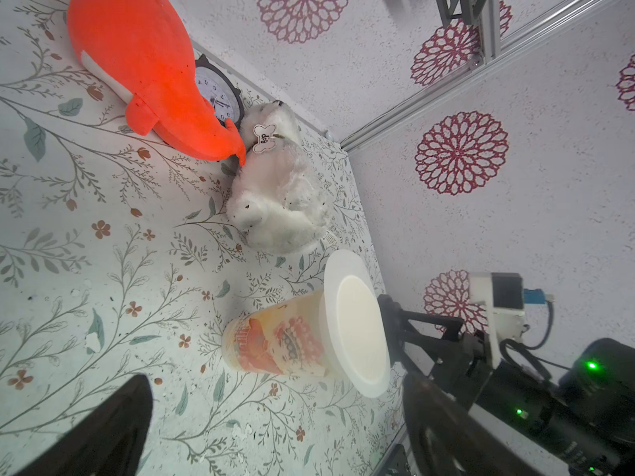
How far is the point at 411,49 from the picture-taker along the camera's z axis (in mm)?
648

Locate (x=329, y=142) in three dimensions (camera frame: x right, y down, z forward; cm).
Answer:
(2.8, -25.4, 76.0)

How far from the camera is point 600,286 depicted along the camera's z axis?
62.2 centimetres

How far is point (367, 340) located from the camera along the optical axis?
0.25 metres

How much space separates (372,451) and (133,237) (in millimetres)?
510

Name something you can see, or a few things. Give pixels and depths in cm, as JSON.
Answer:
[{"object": "plush dog", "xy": [280, 198], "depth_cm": 32.1}]

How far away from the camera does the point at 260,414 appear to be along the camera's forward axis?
0.32 m

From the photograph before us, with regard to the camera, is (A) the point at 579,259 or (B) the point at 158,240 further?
(A) the point at 579,259

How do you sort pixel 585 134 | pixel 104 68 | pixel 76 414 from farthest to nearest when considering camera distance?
pixel 585 134 > pixel 104 68 > pixel 76 414

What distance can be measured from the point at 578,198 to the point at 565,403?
516mm

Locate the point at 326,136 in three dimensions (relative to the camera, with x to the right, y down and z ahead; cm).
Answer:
(2.1, -28.3, 79.8)

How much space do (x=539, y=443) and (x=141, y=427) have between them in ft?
1.21

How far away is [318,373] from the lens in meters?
0.25

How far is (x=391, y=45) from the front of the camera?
0.62 meters

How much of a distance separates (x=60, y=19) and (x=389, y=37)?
1.902 feet

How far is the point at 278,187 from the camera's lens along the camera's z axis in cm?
32.7

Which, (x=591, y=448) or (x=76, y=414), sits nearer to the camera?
(x=76, y=414)

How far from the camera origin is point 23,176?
19.4cm
